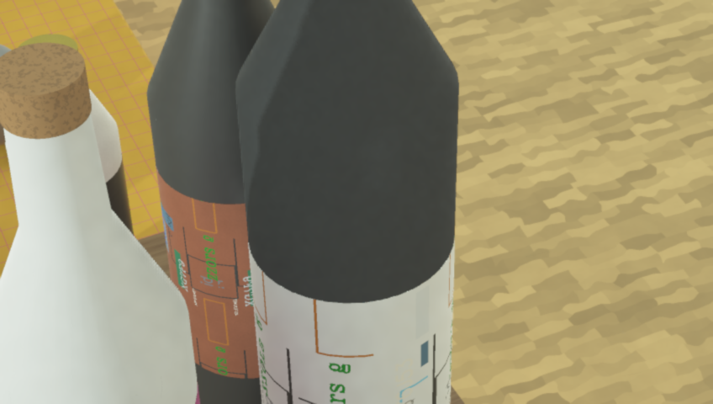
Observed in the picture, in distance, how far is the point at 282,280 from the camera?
2.006 ft

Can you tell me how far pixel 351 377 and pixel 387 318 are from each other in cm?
3.5

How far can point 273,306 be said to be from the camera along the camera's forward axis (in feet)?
2.058

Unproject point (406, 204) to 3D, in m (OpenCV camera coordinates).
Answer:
(0.019, 0.001, 0.581)

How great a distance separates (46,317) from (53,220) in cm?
3.7

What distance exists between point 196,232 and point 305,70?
15.1 centimetres

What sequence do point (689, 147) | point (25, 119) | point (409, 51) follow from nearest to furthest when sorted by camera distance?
point (25, 119), point (409, 51), point (689, 147)

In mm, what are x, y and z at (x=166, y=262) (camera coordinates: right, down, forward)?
(-109, 34, 861)

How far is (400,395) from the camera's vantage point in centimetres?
64.7

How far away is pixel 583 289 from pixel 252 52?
1191 mm

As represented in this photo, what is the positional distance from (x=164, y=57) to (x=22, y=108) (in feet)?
0.597

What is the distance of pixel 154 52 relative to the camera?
6.953 feet

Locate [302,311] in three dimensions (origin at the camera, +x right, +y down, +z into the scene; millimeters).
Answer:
(-22, 45, 616)

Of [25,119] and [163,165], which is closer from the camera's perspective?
[25,119]

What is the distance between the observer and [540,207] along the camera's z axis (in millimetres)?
1839

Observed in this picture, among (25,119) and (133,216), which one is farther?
(133,216)

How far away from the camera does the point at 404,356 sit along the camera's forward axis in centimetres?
63.3

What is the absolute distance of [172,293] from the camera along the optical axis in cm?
55.1

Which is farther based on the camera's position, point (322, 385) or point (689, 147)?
point (689, 147)

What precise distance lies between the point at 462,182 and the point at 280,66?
4.361 feet

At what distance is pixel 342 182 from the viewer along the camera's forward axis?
0.566 metres

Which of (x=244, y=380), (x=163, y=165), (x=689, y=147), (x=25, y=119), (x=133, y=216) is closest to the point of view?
(x=25, y=119)

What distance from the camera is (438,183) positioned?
1.935 ft
